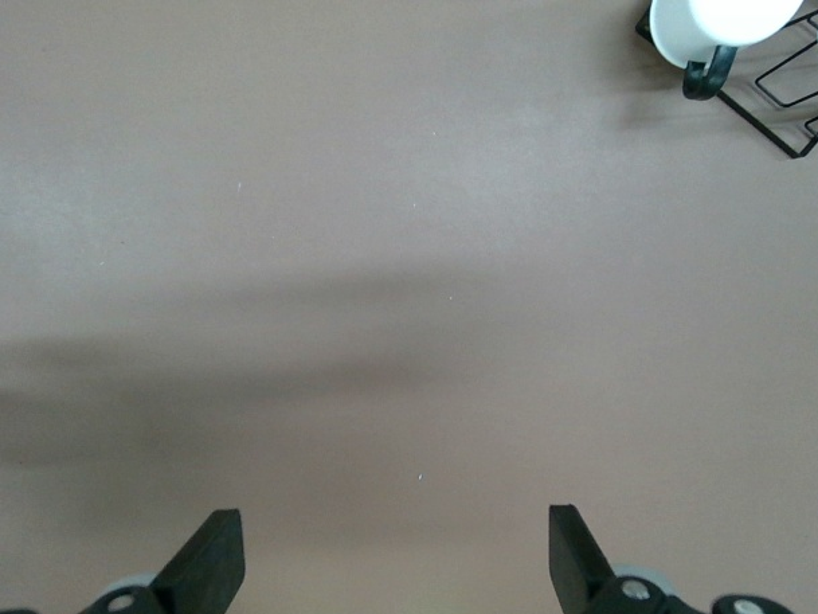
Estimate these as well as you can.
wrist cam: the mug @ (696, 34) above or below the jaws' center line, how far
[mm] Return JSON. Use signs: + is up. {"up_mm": 260}
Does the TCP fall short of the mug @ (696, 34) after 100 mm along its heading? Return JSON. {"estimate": true}
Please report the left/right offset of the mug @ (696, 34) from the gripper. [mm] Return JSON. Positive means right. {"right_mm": 222}
